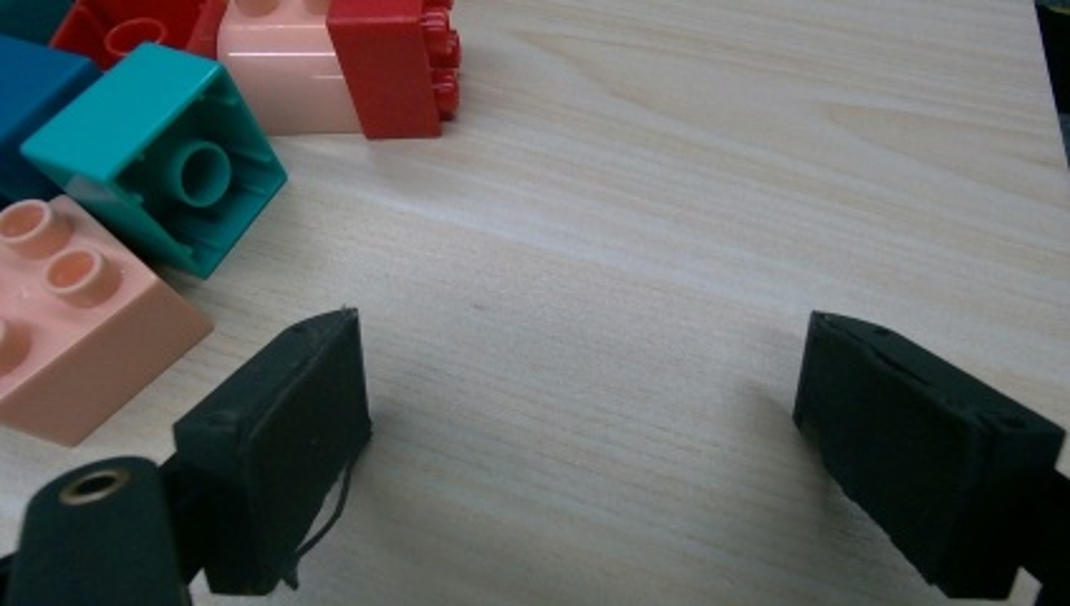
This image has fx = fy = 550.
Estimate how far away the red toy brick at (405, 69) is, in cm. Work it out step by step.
Physical span: about 2.5 cm
Endpoints: (344, 69), (455, 69)
Span in the image = 455 - 344 = 111 px
Distance from the camera = focal length * physical span / span in the image = 550 * 2.5 / 111 = 12.4 cm
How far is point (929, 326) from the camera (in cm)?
11.2
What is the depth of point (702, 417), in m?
0.103
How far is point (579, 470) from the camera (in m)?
0.099
